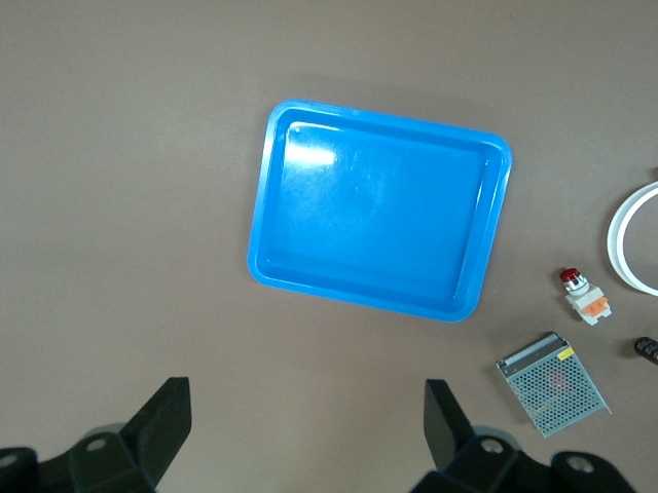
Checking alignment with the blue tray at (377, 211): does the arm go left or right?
Right.

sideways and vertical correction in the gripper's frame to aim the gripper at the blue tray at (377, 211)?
Right: 75 millimetres / up: 83 millimetres.

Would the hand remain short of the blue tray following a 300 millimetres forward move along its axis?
Yes.

